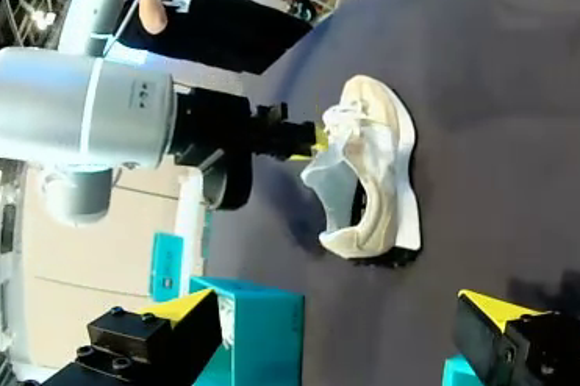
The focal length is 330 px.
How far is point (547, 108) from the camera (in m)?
0.306
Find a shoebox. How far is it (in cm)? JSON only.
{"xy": [249, 383], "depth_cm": 48.0}
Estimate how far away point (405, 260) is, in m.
0.427
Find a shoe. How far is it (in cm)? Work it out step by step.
Location: (369, 125)
Edge pixels: (305, 169), (408, 165)
Apparent span = sqrt((408 - 305)**2 + (169 - 165)**2) = 103 px
Actual span ~ 13.6 cm
Depth = focal length * actual span / apparent span = 330 * 13.6 / 103 = 43.6 cm
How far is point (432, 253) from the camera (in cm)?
39.5
